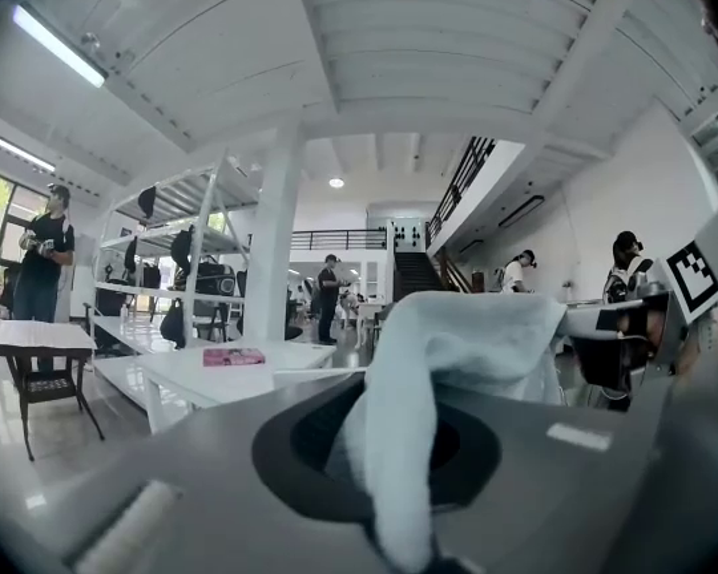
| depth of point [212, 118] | 1.48 metres |
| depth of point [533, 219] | 2.88 metres |
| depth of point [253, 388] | 0.54 metres |
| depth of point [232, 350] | 0.79 metres |
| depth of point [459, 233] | 4.09 metres |
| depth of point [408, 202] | 6.98 metres |
